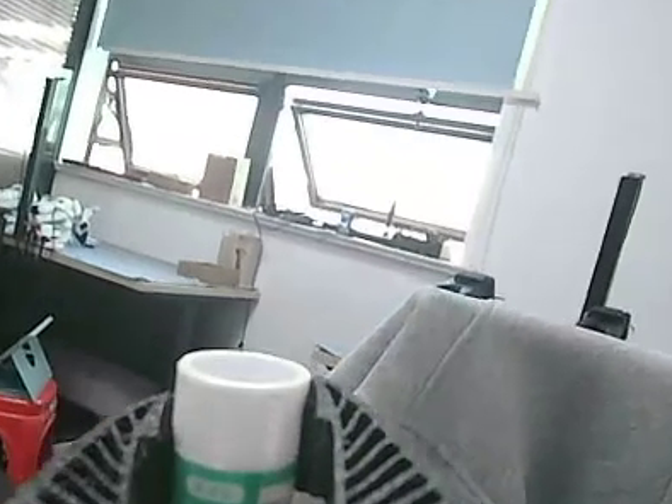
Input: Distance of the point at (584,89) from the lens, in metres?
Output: 2.23 m
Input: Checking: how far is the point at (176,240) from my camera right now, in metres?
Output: 3.03 m
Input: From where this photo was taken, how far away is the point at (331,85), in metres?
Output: 2.73 m
